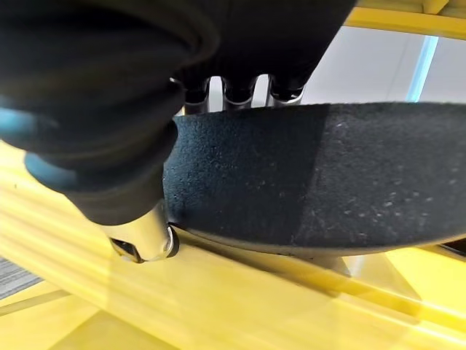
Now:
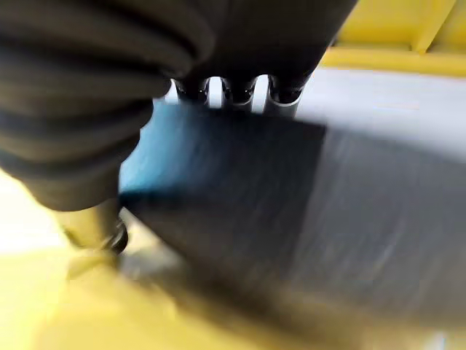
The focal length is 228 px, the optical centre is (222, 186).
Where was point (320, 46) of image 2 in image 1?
on the gripper
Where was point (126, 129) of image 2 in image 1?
on the gripper
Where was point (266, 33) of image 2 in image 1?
on the gripper
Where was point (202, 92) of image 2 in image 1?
on the gripper
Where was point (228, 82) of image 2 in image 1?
on the gripper
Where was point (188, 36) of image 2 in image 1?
on the gripper
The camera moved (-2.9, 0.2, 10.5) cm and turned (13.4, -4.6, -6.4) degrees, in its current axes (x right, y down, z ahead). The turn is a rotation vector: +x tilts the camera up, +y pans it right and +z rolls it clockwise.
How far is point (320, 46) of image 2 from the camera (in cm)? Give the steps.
Same point in image 1: it moves with the camera, so can't triangulate
Depth ~ 7.2 cm
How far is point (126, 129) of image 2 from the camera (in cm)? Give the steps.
Same point in image 1: it moves with the camera, so can't triangulate
Depth ~ 5.1 cm
